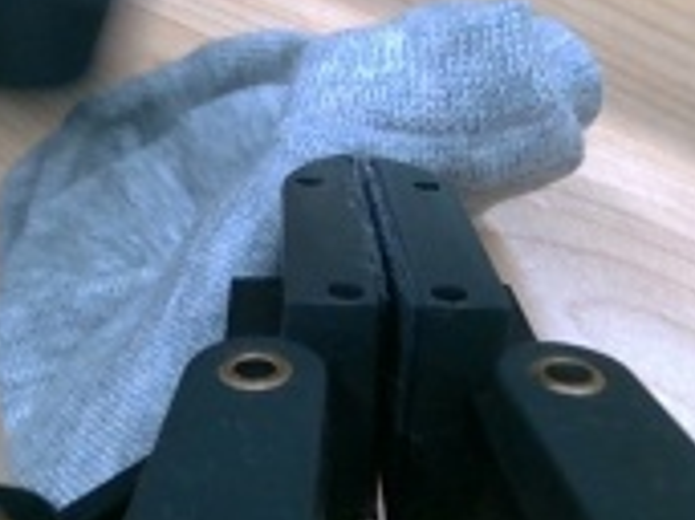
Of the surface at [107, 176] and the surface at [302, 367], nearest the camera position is the surface at [302, 367].
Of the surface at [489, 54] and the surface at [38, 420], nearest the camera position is the surface at [489, 54].
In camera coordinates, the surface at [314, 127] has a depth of 0.097m.
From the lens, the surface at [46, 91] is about 0.115m away.
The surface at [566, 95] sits 0.097m from the camera.
